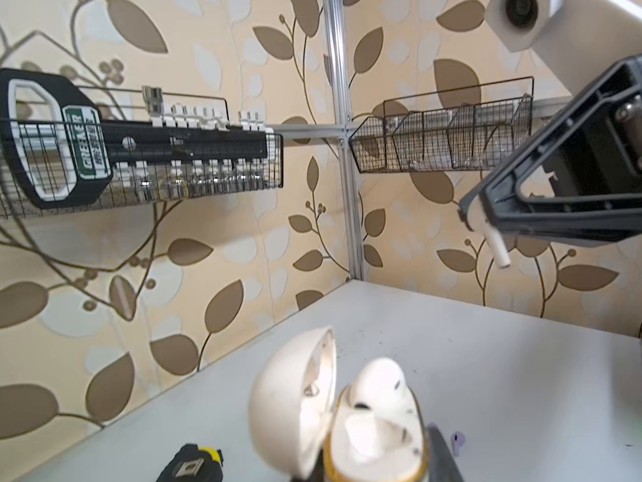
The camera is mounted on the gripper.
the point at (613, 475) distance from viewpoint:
32 cm.
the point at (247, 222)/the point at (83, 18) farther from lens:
The point at (247, 222).
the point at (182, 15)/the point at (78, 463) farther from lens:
The point at (182, 15).
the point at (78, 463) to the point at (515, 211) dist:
65 cm.
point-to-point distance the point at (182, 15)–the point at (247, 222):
37 cm.
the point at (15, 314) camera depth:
53 cm.
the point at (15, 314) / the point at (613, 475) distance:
80 cm.
